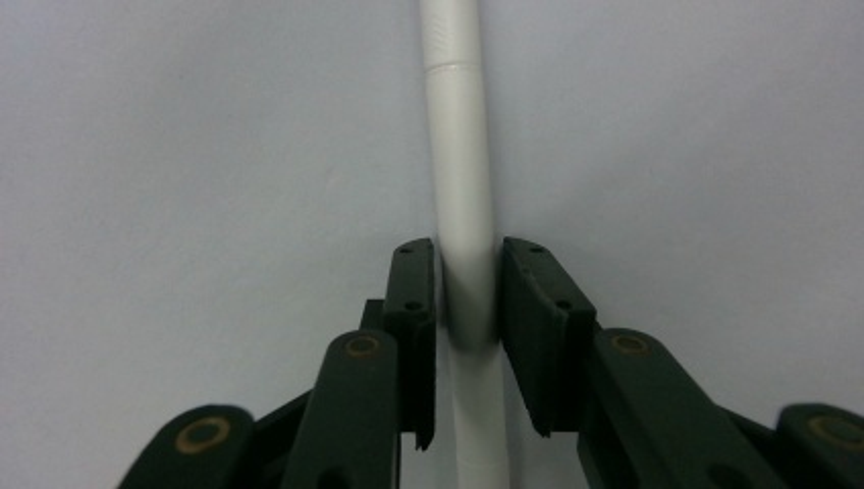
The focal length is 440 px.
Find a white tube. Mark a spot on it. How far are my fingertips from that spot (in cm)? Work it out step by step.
Where the fingertips would meet: at (469, 274), depth ≈ 11.4 cm
White tube: at (451, 27), depth ≈ 9.7 cm
Forward = object depth - fingertip depth = 9.7 - 11.4 = -1.7 cm
Right of the fingertips ≈ -0.5 cm
Down from the fingertips ≈ -5.5 cm
Total distance = √(forward² + right² + down²) = √((-1.7)² + (-0.5)² + (-5.5)²) = 5.8 cm
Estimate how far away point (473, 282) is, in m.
0.092
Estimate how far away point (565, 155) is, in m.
0.108
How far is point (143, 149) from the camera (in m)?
0.119
